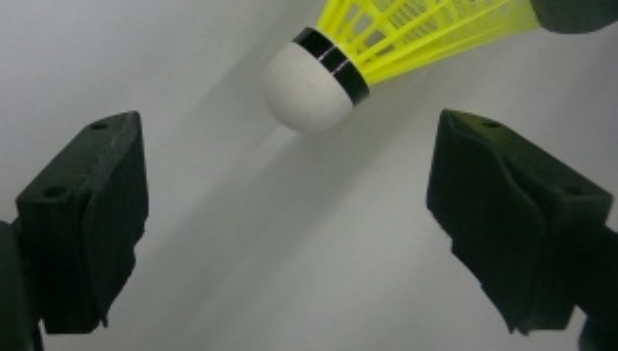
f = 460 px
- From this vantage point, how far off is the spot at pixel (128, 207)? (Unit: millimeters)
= 90
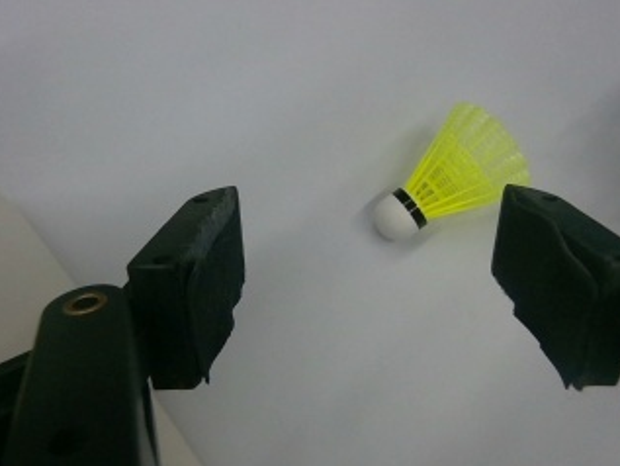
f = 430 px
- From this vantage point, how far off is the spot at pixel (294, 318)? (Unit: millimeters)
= 235
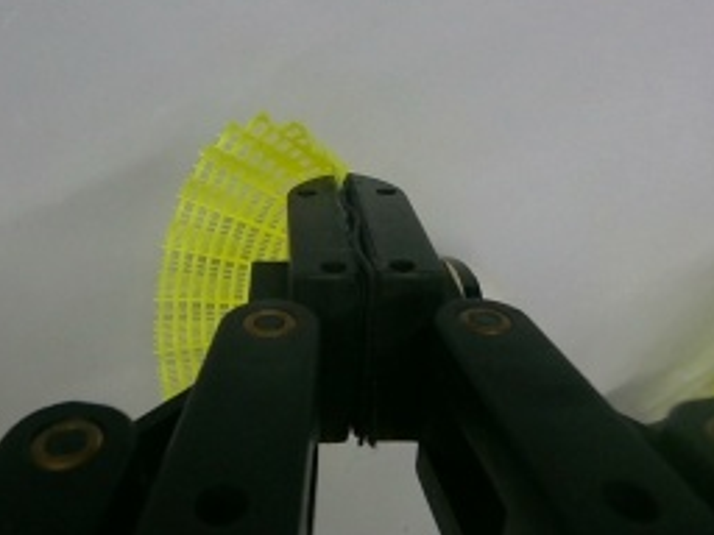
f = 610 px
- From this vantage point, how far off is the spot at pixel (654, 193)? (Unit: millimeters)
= 180
